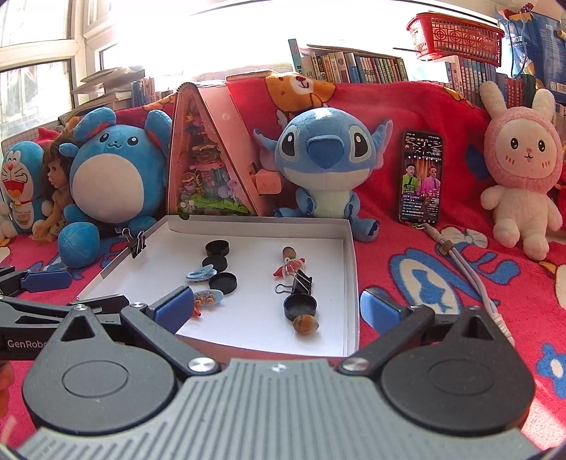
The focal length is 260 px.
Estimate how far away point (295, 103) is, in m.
0.41
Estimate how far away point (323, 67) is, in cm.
43.7
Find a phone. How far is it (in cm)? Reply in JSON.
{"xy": [421, 159], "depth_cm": 39.2}
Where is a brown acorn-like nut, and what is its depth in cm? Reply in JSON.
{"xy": [305, 325], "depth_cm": 22.6}
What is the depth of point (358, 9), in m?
0.45
